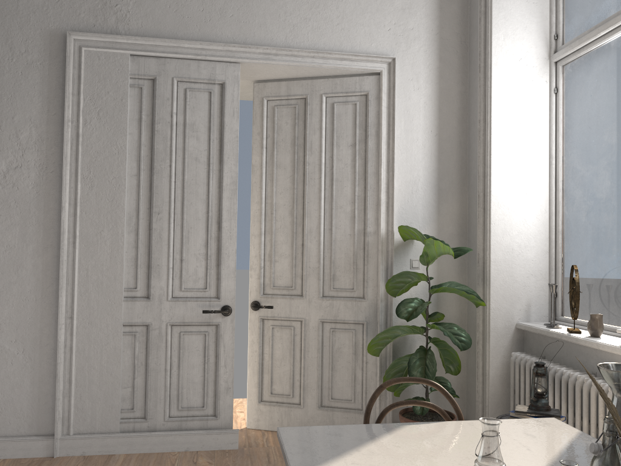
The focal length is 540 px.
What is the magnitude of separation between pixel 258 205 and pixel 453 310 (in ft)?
5.77

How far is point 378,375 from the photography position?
407cm

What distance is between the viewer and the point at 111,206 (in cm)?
380

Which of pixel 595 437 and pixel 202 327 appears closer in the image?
pixel 595 437

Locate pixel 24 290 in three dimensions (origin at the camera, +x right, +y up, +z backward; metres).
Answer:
(-1.96, -0.37, -3.69)

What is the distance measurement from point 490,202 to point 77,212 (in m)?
2.92

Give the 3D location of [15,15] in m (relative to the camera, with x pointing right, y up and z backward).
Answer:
(-2.05, 1.54, -3.73)

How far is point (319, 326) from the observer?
4197 mm

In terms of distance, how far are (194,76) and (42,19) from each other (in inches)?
43.0

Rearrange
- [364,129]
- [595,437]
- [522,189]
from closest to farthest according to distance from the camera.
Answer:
1. [595,437]
2. [522,189]
3. [364,129]

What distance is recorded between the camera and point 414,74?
418 cm

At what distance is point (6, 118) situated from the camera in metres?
3.70

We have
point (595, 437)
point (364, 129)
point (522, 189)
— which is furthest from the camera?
point (364, 129)

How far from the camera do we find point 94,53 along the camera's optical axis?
381cm

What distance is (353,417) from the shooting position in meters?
4.12

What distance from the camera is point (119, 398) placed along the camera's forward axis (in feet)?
12.4

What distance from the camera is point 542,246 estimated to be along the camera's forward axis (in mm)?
3920

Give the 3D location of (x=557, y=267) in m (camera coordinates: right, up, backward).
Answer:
(1.78, -0.22, -3.88)

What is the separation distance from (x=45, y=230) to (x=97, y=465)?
5.30ft

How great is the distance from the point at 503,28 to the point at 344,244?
1962 millimetres

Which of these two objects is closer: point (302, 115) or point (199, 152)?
point (199, 152)

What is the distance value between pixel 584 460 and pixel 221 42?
3.46m

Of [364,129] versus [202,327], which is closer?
[202,327]
